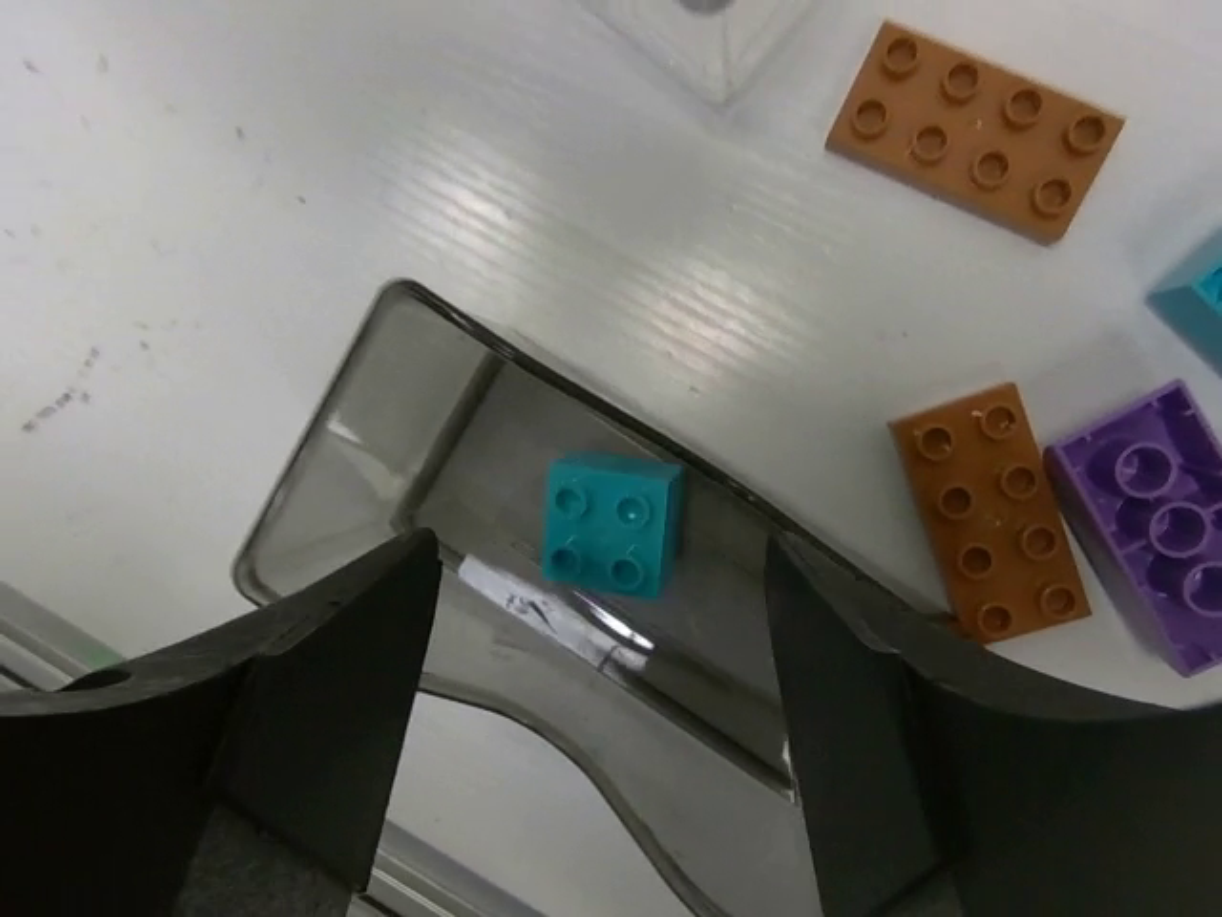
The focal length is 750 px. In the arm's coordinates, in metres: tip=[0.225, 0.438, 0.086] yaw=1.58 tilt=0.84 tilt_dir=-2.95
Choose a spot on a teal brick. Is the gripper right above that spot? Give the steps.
Teal brick: at (613, 505)
Spot straight below the gripper: (637, 521)
Error right in the picture ≈ -0.006 m
Error up in the picture ≈ 0.003 m
Picture right, in the arm's axes = (cos(yaw), sin(yaw)) = (cos(1.58), sin(1.58)) = (-0.009, 1.000)
Picture up, in the arm's axes = (-sin(yaw), cos(yaw)) = (-1.000, -0.009)
Move = error right × picture right + error up × picture up = -0.006 × (-0.009, 1.000) + 0.003 × (-1.000, -0.009) = (-0.003, -0.006) m
New position = tip + move = (0.225, 0.438) + (-0.003, -0.006) = (0.222, 0.432) m
Distance to move = √((-0.003)² + (-0.006)²) = 0.007 m
Lined up (within 0.02 m)? 0.007 < 0.02, so yes
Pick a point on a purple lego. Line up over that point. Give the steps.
Purple lego: at (1135, 476)
Spot straight below the gripper: (637, 521)
Error right in the picture ≈ 0.116 m
Error up in the picture ≈ 0.012 m
Picture right, in the arm's axes = (cos(yaw), sin(yaw)) = (cos(1.58), sin(1.58)) = (-0.009, 1.000)
Picture up, in the arm's axes = (-sin(yaw), cos(yaw)) = (-1.000, -0.009)
Move = error right × picture right + error up × picture up = 0.116 × (-0.009, 1.000) + 0.012 × (-1.000, -0.009) = (-0.013, 0.116) m
New position = tip + move = (0.225, 0.438) + (-0.013, 0.116) = (0.212, 0.554) m
Distance to move = √((-0.013)² + 0.116²) = 0.117 m
Lined up already (within 0.02 m)? 0.117 ≥ 0.02, so no
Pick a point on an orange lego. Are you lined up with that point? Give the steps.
Orange lego: at (999, 144)
Spot straight below the gripper: (637, 521)
Error right in the picture ≈ 0.087 m
Error up in the picture ≈ 0.093 m
Picture right, in the arm's axes = (cos(yaw), sin(yaw)) = (cos(1.58), sin(1.58)) = (-0.009, 1.000)
Picture up, in the arm's axes = (-sin(yaw), cos(yaw)) = (-1.000, -0.009)
Move = error right × picture right + error up × picture up = 0.087 × (-0.009, 1.000) + 0.093 × (-1.000, -0.009) = (-0.094, 0.086) m
New position = tip + move = (0.225, 0.438) + (-0.094, 0.086) = (0.131, 0.524) m
Distance to move = √((-0.094)² + 0.086²) = 0.127 m
Lined up (within 0.02 m)? 0.127 ≥ 0.02, so no
